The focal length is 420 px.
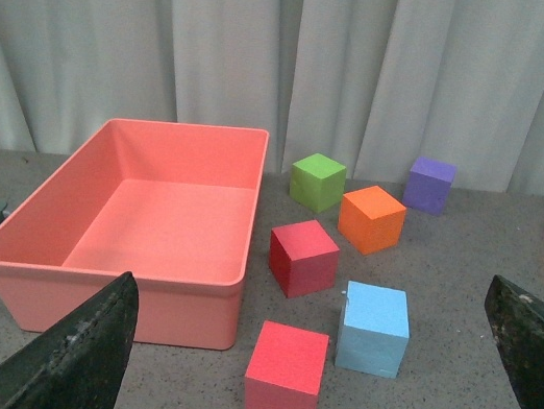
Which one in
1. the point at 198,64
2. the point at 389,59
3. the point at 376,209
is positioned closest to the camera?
the point at 376,209

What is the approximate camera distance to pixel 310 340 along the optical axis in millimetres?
361

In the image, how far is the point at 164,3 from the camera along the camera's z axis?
2.087ft

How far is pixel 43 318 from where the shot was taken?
40.7 centimetres

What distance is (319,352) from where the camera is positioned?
352 millimetres

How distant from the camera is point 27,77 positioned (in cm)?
71.5

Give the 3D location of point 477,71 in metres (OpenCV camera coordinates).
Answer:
(0.309, -0.200, 0.626)

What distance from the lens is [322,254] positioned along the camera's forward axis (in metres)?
0.462

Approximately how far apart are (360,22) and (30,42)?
0.532 metres

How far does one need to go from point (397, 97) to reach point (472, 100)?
11.8 centimetres

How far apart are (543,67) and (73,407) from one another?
0.728 m

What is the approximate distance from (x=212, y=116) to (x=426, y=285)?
430 mm

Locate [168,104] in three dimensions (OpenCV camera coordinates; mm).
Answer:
(-179, -172, 720)

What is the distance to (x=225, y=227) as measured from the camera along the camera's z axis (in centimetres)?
59.0

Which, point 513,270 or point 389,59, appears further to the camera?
point 389,59

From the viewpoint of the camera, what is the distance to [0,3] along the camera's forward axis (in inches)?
25.77

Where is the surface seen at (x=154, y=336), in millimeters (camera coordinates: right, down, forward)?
(-117, 132, 411)

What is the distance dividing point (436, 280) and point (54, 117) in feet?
2.259

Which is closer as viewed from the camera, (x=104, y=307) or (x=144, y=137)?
(x=104, y=307)

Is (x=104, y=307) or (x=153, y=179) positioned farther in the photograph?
(x=153, y=179)

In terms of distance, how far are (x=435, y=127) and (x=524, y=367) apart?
2.165 ft

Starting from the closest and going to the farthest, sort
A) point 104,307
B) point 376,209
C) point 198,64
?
point 104,307 < point 376,209 < point 198,64

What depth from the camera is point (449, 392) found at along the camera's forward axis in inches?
15.48
